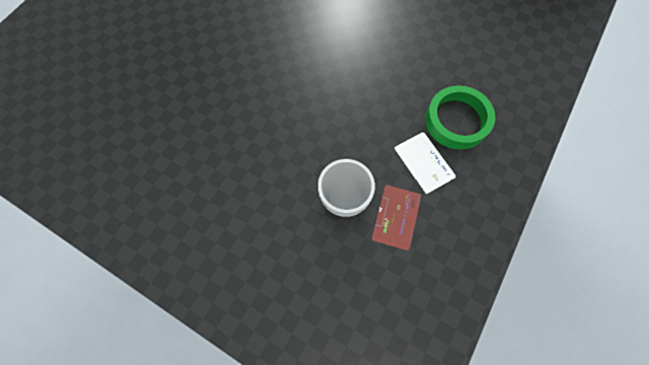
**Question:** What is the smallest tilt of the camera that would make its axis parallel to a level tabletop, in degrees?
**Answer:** 71 deg.

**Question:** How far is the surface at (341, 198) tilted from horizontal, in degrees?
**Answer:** 0 deg.

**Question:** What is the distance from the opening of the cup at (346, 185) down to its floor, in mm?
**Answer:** 52 millimeters.

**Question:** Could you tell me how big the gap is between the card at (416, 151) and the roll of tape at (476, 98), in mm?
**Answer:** 8 millimeters.

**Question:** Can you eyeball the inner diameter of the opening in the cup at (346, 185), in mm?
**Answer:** 67 millimeters.

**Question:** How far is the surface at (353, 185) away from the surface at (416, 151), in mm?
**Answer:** 112 millimeters.

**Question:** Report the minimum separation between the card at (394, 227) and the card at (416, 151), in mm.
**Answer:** 8 millimeters.

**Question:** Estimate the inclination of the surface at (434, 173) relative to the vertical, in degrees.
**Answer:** 90 deg.

